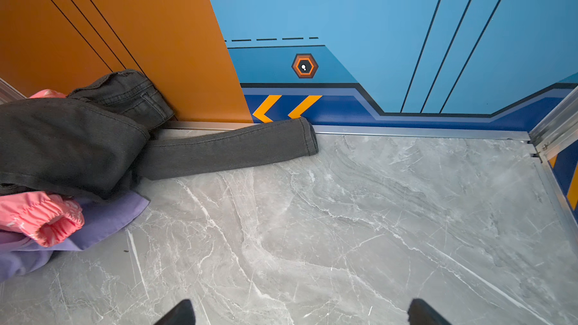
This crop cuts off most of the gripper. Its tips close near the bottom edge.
- Can you tell me the distance from the gripper's fingers to the dark grey garment at <266, 143>? Use cm. Just the number.
= 37.2
- How far ahead, along the approach direction, is the cloth at <61, 215> from the gripper fingers? Use cm. Just the number.
= 19.6
- Test item: indicate whether the cloth at <61, 215> is located left or right of the gripper.
= left
